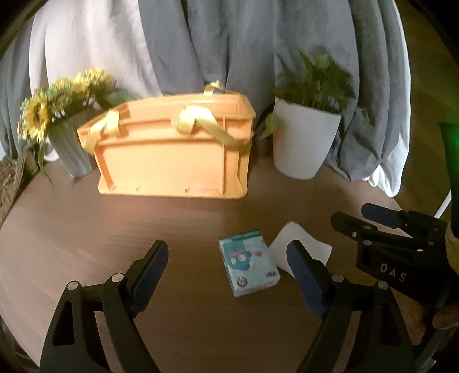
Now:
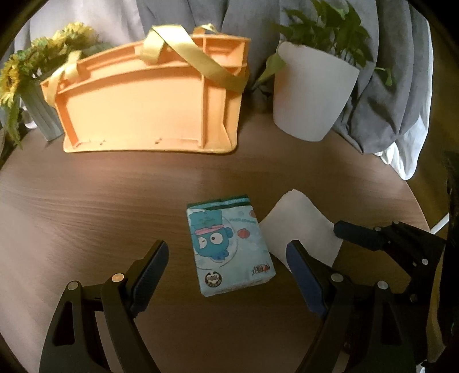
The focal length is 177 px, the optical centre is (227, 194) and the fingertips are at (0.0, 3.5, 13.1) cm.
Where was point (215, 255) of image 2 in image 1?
[241, 268]
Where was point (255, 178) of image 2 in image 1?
[263, 215]
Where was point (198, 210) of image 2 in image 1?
[228, 241]
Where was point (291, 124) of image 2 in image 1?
[288, 166]
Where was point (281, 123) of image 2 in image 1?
[280, 167]
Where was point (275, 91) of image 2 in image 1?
[274, 142]
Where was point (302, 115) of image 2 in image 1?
[296, 160]
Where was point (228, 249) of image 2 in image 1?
[249, 264]
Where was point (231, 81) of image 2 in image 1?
[242, 148]
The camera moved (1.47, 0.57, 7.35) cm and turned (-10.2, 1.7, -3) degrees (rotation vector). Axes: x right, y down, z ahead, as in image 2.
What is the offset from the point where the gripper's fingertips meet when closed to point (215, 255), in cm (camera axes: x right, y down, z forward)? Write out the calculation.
In image 1: (241, 268)
Lens distortion: too large to triangulate
Estimated depth ≈ 11.2 cm
Right of the camera = (x - centre x) · depth / focal length = (215 - 227) · 11.2 / 177 = -0.8 cm
Down from the camera = (y - centre y) · depth / focal length = (255 - 194) · 11.2 / 177 = 3.9 cm
Offset = (right, down, depth) - fingertips = (-0.8, 3.9, 11.2) - (0.0, 3.5, 13.1) = (-0.8, 0.4, -1.9) cm
If I closed now, would that point be between the fingertips? yes
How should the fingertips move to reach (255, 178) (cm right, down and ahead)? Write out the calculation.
In image 1: (263, 215)
Lens distortion: small
Corrected for the turn = (263, 215) rotated by (10.2, -1.7, 3) degrees = (257, 185)
Disparity in y = 185 - 178 = 7 px, too small to triangulate
Estimated depth ≈ 19.9 cm
Right of the camera = (x - centre x) · depth / focal length = (255 - 227) · 19.9 / 177 = 3.1 cm
Down from the camera = (y - centre y) · depth / focal length = (178 - 194) · 19.9 / 177 = -1.8 cm
Offset = (right, down, depth) - fingertips = (3.1, -1.8, 19.9) - (0.0, 3.5, 13.1) = (3.1, -5.3, 6.8) cm
If I closed now, would that point be between the fingertips? no
